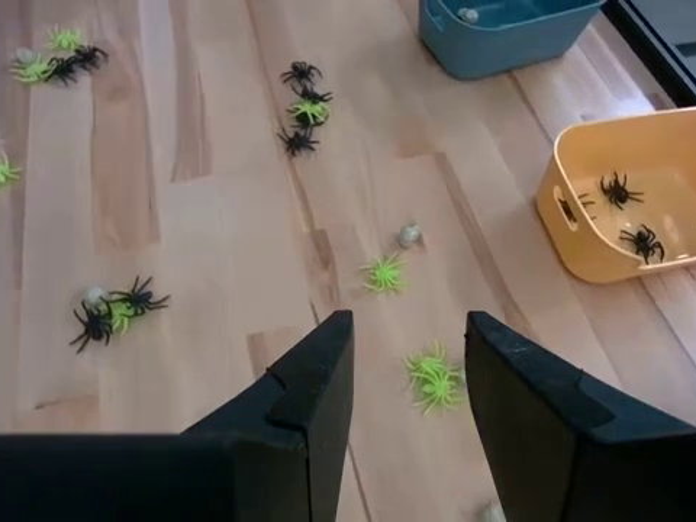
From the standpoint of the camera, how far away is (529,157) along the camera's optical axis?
0.370m

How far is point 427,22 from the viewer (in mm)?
401

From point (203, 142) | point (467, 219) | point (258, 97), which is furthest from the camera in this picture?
point (258, 97)

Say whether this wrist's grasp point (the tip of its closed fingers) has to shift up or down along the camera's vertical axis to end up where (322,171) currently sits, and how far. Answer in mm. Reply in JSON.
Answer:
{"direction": "up", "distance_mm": 85}

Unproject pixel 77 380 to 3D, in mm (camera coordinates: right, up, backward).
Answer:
(-157, -69, -282)

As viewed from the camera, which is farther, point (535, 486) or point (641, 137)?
point (641, 137)

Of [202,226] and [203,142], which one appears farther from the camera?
[203,142]

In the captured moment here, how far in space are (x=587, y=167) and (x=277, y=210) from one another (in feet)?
0.770

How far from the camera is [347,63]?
0.413 meters

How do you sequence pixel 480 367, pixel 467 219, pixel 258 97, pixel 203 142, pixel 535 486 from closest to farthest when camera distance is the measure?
1. pixel 535 486
2. pixel 480 367
3. pixel 467 219
4. pixel 203 142
5. pixel 258 97

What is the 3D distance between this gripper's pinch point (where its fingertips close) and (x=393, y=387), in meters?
0.186

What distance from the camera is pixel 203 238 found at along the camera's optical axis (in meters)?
0.328

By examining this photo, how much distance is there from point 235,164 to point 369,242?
0.119 meters

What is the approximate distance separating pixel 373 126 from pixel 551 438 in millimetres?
341

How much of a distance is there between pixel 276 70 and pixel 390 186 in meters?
0.152

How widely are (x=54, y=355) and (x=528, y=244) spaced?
0.315 metres

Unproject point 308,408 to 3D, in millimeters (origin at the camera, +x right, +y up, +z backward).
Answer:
(-5, -20, -64)

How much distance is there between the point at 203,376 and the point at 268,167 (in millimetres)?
159

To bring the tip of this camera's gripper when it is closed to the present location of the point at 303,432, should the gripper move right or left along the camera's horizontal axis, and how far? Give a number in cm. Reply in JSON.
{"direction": "left", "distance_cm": 2.2}

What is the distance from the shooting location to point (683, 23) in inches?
70.37

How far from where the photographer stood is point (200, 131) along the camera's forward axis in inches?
14.63

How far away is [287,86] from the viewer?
0.397m

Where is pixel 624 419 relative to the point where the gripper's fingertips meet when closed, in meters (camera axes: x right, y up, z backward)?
(0.020, -0.004, 0.049)

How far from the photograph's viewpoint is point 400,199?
0.348 metres

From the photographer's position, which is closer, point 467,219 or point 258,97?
point 467,219

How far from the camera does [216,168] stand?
1.165 ft

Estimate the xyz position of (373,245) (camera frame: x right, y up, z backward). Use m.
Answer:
(0.018, 0.011, -0.329)
